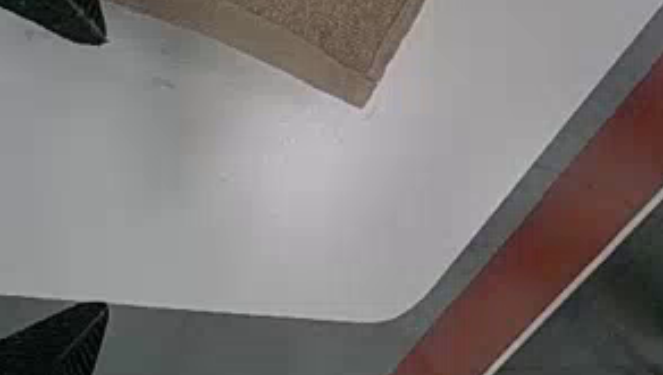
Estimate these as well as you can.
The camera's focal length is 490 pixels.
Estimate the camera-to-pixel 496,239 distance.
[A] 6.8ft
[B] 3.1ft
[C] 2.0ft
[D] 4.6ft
A
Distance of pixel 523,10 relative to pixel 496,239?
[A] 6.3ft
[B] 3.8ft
A
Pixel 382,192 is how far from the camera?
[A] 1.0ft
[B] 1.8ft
A
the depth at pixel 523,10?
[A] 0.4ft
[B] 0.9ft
B
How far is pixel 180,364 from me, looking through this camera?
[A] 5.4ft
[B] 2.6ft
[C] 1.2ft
A
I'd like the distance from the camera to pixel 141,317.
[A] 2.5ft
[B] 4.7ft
B
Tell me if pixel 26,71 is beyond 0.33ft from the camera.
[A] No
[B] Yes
B
